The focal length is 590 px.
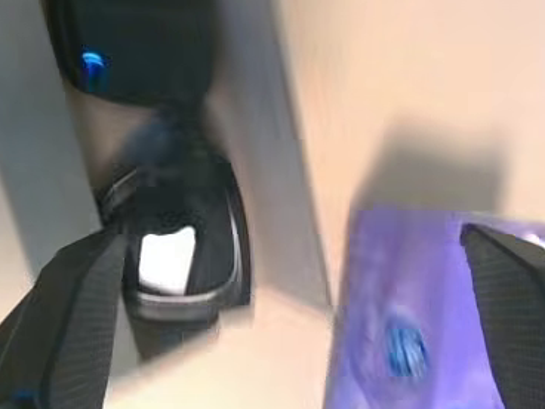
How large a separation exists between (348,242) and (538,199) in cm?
14.2

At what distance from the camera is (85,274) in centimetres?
10.0

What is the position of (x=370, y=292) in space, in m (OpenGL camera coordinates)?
(0.043, -0.039, -0.262)

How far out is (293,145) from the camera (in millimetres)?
230

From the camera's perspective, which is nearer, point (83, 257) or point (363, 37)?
point (83, 257)

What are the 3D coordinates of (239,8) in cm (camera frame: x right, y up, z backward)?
(-1.3, 7.3, -21.6)

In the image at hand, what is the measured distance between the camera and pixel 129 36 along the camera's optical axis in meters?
0.180

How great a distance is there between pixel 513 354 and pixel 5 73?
150mm

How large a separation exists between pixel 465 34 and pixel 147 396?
0.737 ft

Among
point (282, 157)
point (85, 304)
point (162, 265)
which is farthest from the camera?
point (282, 157)

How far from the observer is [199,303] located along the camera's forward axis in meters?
0.194

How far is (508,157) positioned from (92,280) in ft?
0.889

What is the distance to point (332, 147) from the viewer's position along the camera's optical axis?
25.1 cm

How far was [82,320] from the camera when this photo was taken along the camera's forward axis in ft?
0.313

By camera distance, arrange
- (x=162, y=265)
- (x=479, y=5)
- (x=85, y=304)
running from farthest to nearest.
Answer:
(x=479, y=5) → (x=162, y=265) → (x=85, y=304)

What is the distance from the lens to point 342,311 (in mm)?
263

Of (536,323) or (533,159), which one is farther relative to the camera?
(533,159)

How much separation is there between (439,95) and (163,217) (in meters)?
0.162

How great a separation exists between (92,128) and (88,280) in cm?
9.9

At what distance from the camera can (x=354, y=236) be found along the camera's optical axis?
0.262m

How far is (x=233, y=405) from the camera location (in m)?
0.235

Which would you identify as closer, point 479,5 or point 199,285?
point 199,285

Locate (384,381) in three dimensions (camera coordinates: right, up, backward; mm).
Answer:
(48, -77, -254)
